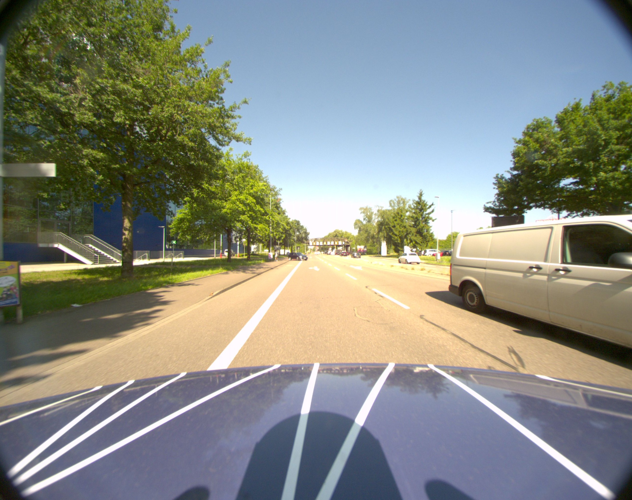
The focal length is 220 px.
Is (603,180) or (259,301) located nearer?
(259,301)

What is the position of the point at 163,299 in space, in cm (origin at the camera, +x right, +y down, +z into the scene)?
(-506, 156, 732)

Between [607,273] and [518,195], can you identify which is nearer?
[607,273]

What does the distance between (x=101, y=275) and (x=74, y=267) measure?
7292mm

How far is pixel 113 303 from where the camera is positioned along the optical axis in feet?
22.0

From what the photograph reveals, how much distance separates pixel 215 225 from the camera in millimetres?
22886

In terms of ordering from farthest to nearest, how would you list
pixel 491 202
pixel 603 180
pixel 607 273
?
pixel 491 202
pixel 603 180
pixel 607 273

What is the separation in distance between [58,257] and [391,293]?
98.7 feet

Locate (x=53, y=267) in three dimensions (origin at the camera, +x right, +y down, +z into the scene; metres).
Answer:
(-20.85, 1.16, 17.53)

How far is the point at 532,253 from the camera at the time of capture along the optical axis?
3810 millimetres

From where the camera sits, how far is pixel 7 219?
81.3ft

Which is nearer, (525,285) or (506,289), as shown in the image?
(525,285)

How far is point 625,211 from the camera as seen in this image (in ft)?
53.2

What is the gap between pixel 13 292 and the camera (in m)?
4.38

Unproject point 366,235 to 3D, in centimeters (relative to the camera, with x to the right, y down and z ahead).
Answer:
(1717, -586, 7676)

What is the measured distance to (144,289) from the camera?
8400mm

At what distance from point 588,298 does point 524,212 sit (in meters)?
24.0

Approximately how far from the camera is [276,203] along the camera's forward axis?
37921mm

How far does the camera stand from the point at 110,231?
26.5m

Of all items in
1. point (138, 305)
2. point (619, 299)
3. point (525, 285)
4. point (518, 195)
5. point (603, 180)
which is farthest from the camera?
point (518, 195)

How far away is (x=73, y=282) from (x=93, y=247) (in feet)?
47.5

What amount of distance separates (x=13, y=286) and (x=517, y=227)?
92.6 ft

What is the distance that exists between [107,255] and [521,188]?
1501 inches
